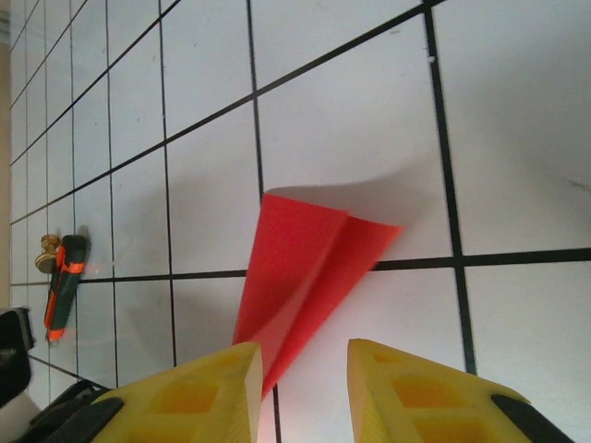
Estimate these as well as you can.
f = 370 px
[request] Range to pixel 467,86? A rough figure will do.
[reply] 13 cm
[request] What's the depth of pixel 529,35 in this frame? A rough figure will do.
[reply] 12 cm
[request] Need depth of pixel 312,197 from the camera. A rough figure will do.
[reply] 18 cm
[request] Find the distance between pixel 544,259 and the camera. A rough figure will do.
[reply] 11 cm
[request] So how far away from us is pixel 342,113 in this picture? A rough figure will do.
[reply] 17 cm
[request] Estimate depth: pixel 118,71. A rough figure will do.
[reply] 33 cm
